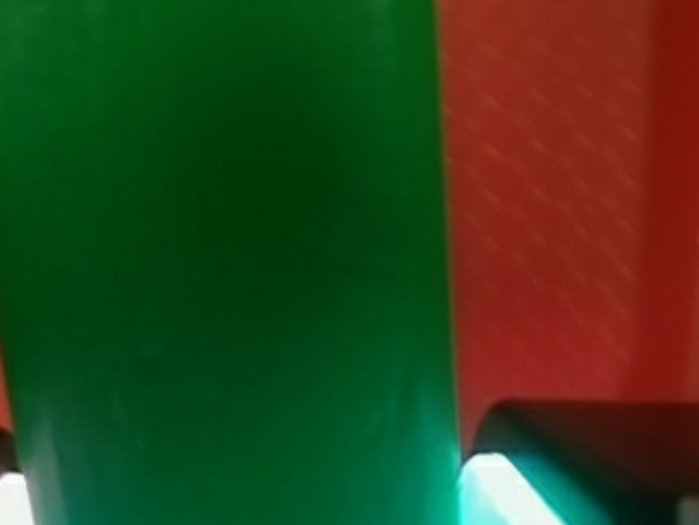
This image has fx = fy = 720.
Depth of the point at 506,166 from the viewer?
A: 18 cm
B: 8 cm
C: 37 cm

A

Depth of the point at 486,375 from the viewer?
A: 36 cm
B: 10 cm
C: 19 cm

C

Depth of the point at 663,142 from the viewer?
A: 9 cm
B: 18 cm
C: 5 cm

B

Depth of the point at 636,214 from the viewer?
A: 11 cm
B: 33 cm
C: 19 cm
D: 6 cm

C

Depth of the point at 647,5 from the viewer?
A: 11 cm
B: 17 cm

B

Depth of the point at 665,373 from the viewer?
A: 35 cm
B: 19 cm
C: 63 cm

B

Is the point at 632,258 nearer than 50 cm to the camera or not?
A: Yes
B: No

A

